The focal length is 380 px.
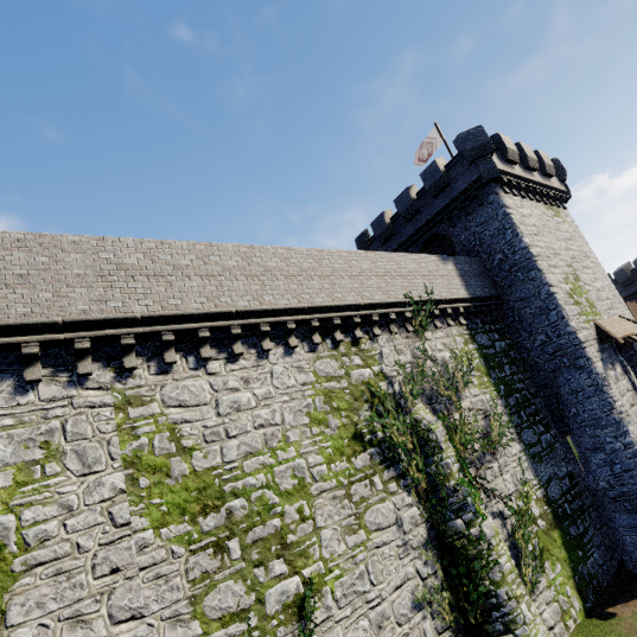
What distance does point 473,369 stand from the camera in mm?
17461

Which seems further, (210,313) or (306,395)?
(306,395)

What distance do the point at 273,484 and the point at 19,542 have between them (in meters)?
5.55

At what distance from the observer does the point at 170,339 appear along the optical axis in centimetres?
1051

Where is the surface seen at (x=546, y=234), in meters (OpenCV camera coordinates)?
(13.41, -4.94, 22.19)

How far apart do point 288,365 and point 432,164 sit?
17187 mm

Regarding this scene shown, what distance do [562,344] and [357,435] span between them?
41.9ft

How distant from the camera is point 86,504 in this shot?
8.28 metres

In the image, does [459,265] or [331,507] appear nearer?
[331,507]

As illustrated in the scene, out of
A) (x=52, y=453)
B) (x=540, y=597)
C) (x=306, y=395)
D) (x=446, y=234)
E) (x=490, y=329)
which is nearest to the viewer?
(x=52, y=453)

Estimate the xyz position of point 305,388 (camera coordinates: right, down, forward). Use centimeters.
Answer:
(-43, 232, 1249)

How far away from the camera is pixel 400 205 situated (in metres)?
25.3

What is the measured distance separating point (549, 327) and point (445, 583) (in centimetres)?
1334

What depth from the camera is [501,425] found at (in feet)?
53.6

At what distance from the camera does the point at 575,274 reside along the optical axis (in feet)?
71.7

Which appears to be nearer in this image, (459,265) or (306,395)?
(306,395)

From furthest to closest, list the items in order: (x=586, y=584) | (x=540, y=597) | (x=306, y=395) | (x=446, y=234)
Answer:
1. (x=446, y=234)
2. (x=586, y=584)
3. (x=540, y=597)
4. (x=306, y=395)

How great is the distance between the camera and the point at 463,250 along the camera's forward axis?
22.8 meters

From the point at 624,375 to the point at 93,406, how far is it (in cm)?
2341

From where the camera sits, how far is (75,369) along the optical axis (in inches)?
368

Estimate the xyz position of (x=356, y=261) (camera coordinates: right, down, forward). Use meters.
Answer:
(1.60, -2.38, 15.94)

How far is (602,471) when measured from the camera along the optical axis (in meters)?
16.9

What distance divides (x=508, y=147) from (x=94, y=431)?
2460 cm
